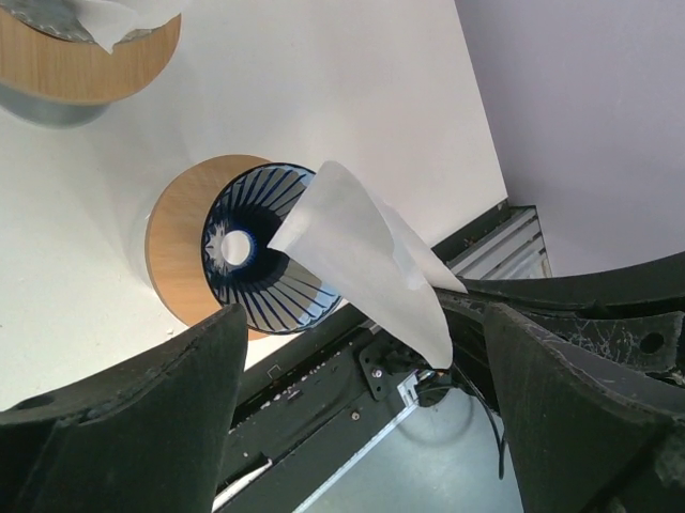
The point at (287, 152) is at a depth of 18.8 inches.
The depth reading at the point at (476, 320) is 7.4 inches.
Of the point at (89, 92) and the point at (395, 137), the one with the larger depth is the point at (395, 137).
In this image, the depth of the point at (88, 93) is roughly 9.9 inches.
